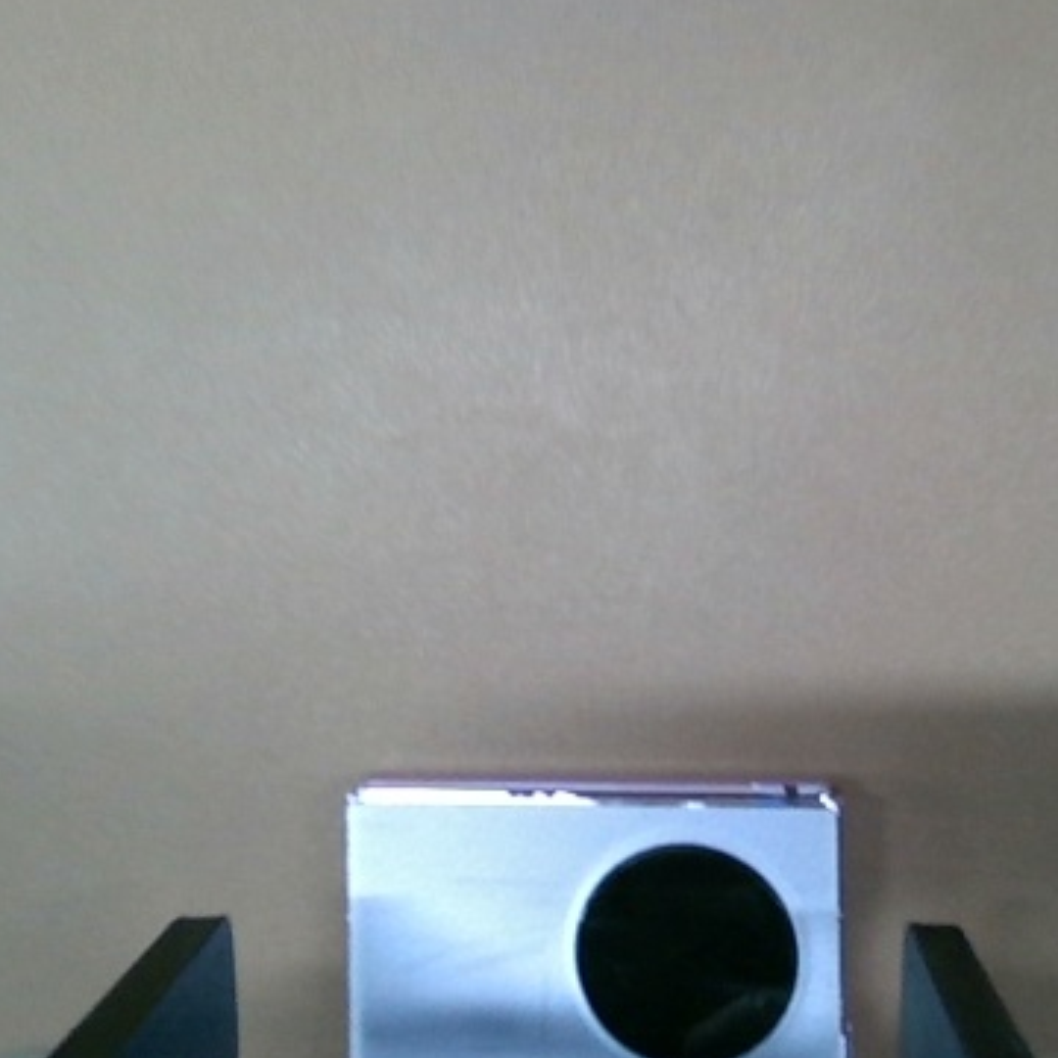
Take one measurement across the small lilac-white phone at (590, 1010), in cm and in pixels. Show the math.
Real size ≈ 7.1 cm
Edge pixels: (351, 1010), (841, 1010)
Apparent size = 841 − 351 = 490 px
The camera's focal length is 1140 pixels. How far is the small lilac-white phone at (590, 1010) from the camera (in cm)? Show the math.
Distance from the camera = focal length × real size / apparent size = 1140 × 7.1 / 490 = 16.5 cm
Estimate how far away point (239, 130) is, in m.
0.19
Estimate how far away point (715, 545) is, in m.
0.18
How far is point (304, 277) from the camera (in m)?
0.19
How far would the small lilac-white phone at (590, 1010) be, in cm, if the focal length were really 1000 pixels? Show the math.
Distance from the camera = focal length × real size / apparent size = 1000 × 7.1 / 490 = 14.5 cm
